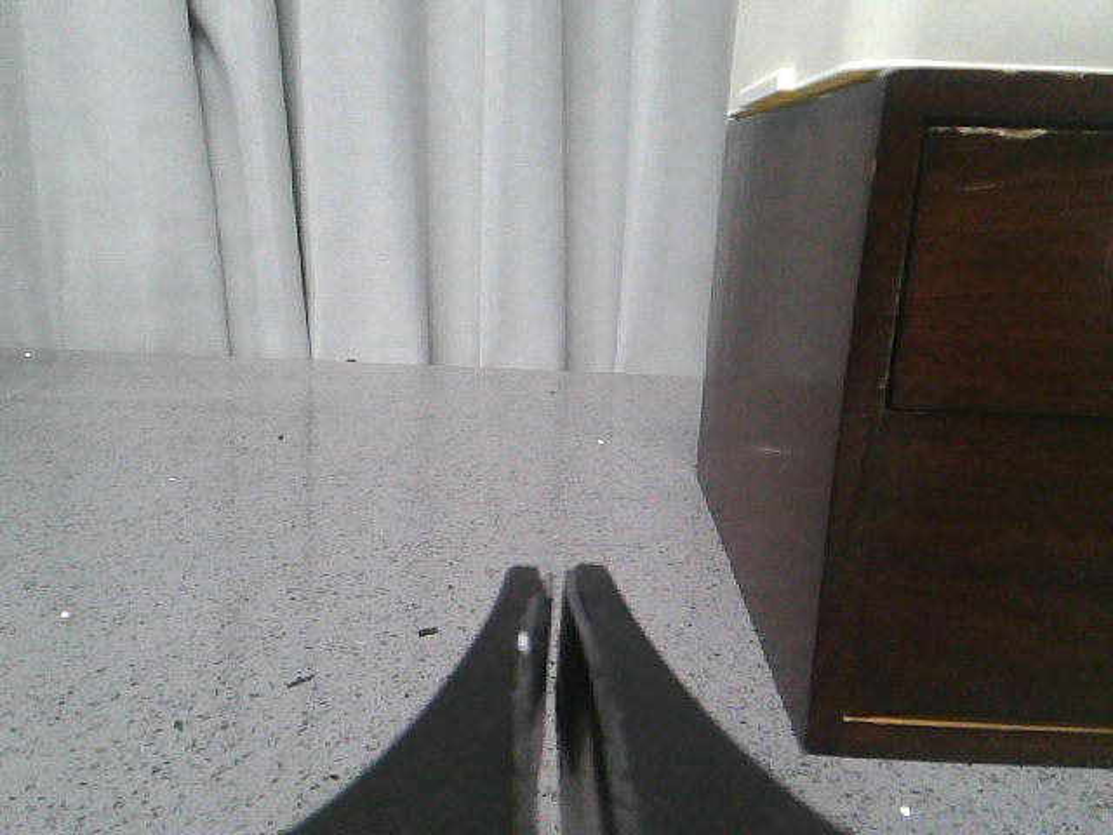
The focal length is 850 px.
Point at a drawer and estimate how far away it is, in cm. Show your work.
Pixel: (1006, 300)
Opposite edges: (1000, 411), (1006, 127)
Span in the image = √((1006 - 1000)² + (411 - 127)²) = 284 px
Real span ≈ 7.8 cm
Distance from the camera = focal length × real span / span in the image = 850 × 7.8 / 284 = 23.3 cm
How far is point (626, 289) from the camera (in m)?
0.76
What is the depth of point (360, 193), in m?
0.74
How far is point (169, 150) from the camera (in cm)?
73.4
